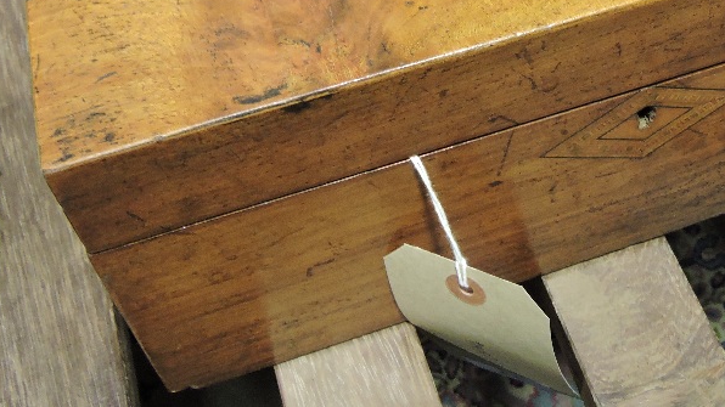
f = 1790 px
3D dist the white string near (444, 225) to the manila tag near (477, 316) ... 4 cm
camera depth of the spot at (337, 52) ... 52 cm
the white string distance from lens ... 56 cm
